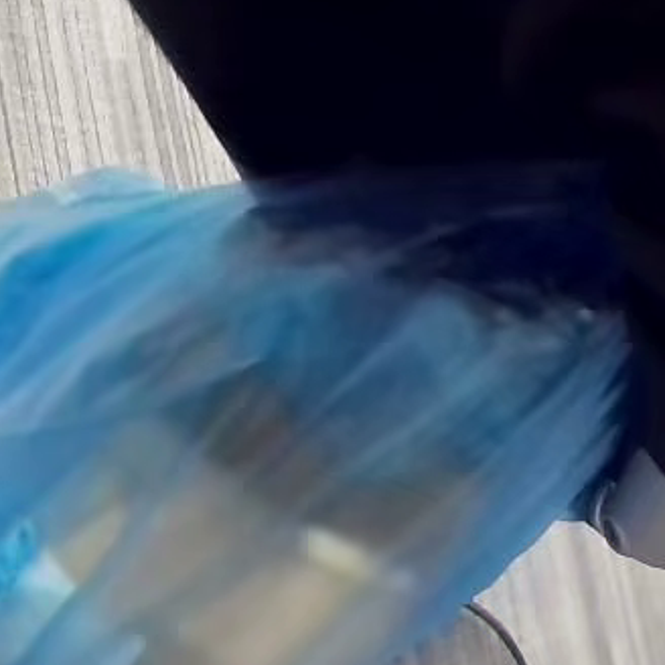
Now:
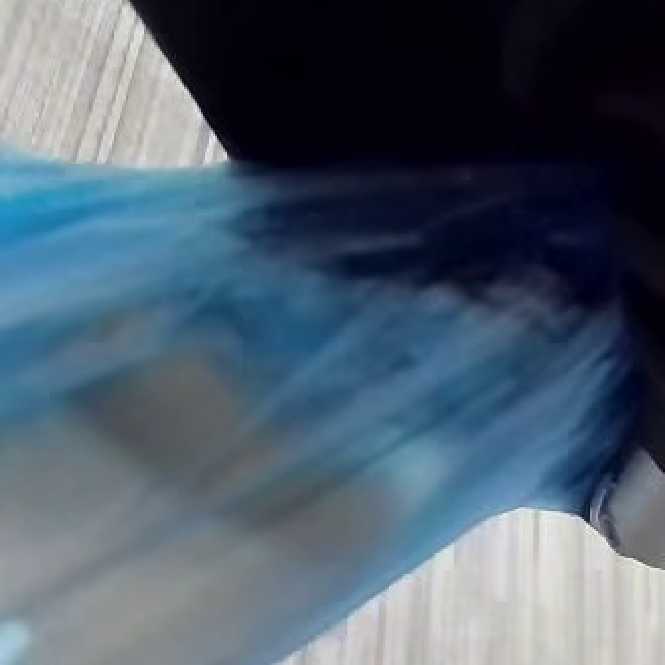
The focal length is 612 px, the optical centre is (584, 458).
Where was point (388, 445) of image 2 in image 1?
moved
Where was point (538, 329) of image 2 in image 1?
moved
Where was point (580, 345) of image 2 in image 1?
moved
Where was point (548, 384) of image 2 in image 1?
moved
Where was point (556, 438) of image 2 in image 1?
moved
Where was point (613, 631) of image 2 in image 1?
hidden
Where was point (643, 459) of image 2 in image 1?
on the gripper
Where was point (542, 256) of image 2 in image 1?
on the gripper
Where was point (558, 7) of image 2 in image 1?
on the gripper
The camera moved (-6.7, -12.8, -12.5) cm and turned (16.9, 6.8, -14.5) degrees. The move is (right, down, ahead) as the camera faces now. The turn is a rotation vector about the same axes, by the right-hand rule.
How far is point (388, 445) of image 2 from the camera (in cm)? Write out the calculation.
In image 1: it moved, so can't triangulate
Depth ≈ 8.9 cm
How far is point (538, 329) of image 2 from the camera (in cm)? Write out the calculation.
In image 1: it moved, so can't triangulate
Depth ≈ 8.1 cm
